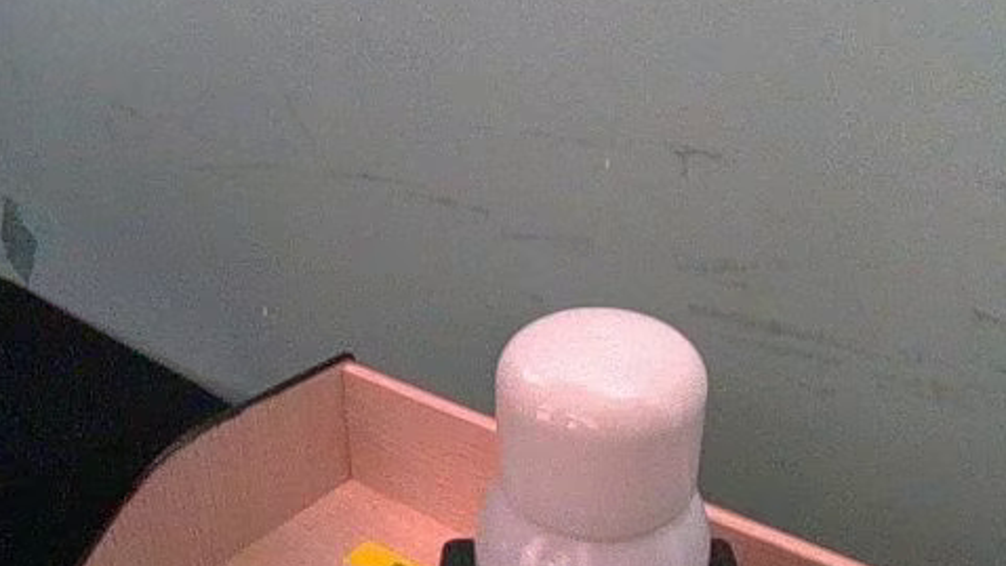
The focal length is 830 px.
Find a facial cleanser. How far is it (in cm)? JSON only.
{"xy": [596, 436], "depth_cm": 11.8}
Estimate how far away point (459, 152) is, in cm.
36.7
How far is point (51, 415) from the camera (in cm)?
53.6
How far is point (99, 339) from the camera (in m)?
0.630
